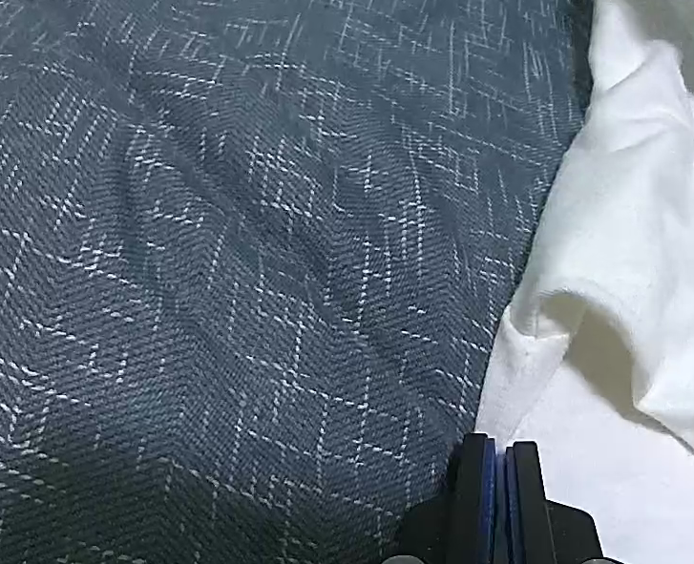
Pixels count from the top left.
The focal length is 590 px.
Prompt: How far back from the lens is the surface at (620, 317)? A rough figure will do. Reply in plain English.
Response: From the lens, the surface at (620, 317) is about 12 cm away.

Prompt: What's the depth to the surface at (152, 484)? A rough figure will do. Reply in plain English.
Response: In this image, the depth of the surface at (152, 484) is roughly 9 cm.

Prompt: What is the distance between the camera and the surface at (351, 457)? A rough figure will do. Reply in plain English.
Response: As far as I can tell, the surface at (351, 457) is 10 cm from the camera.

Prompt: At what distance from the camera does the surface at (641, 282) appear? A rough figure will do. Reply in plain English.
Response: The estimated depth of the surface at (641, 282) from the camera is 13 cm.

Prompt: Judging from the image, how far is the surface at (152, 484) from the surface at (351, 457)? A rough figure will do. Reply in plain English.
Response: Measured in 3D, the distance from the surface at (152, 484) to the surface at (351, 457) is 3 cm.

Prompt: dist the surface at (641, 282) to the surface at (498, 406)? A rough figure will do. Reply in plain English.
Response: Taking depth into account, the surface at (641, 282) and the surface at (498, 406) are 5 cm apart.

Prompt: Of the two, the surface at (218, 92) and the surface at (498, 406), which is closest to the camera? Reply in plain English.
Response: For the surface at (218, 92) versus the surface at (498, 406), closer to the camera is the surface at (498, 406).

